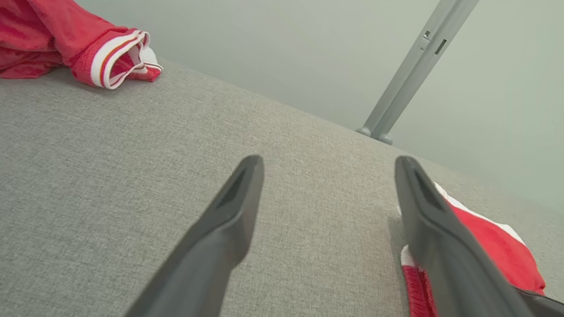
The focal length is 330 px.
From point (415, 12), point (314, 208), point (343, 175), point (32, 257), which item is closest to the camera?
point (32, 257)

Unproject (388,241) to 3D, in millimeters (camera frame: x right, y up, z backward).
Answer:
(98, -77, -299)

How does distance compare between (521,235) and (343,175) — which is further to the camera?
(521,235)

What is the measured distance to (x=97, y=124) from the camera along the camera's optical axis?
0.287 meters

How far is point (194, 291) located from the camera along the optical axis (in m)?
0.066

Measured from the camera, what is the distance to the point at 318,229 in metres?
0.282

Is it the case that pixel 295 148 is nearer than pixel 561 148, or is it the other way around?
pixel 295 148

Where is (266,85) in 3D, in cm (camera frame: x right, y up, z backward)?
(-3.2, 16.6, -74.5)

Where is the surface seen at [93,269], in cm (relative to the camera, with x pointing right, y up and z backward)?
(-10.7, -6.4, -20.2)

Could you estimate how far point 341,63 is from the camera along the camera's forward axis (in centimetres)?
70.5

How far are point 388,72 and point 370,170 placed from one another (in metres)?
0.401

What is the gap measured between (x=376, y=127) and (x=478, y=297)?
77.2cm

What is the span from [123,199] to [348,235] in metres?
0.177

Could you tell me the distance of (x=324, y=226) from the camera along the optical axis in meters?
0.286

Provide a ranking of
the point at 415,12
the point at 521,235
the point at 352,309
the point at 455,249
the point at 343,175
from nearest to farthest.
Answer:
the point at 455,249, the point at 352,309, the point at 343,175, the point at 521,235, the point at 415,12

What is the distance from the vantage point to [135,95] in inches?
13.27

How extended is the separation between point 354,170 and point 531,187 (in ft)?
2.667

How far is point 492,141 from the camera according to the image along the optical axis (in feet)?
2.628

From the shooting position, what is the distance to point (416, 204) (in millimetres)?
81

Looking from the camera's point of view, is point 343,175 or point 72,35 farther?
point 343,175

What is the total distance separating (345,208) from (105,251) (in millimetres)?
196

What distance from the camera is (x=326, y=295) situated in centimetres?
23.7

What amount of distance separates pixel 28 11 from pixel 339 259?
31.0 cm
